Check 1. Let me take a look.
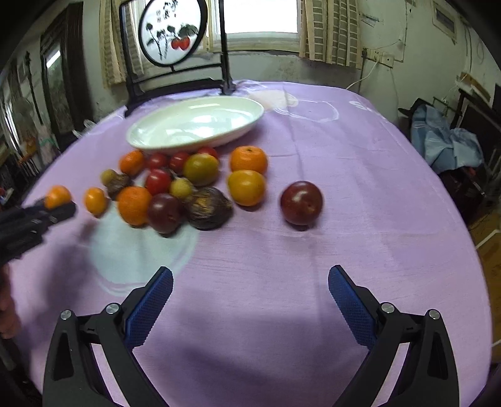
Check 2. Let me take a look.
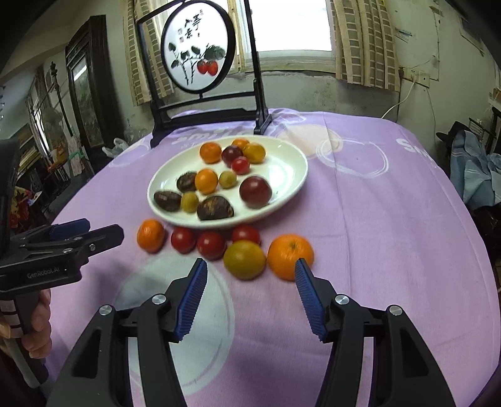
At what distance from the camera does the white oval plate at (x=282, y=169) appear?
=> 0.312 meters
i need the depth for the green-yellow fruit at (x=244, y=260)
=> 0.172 meters
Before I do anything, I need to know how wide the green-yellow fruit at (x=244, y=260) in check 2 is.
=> 0.037 meters
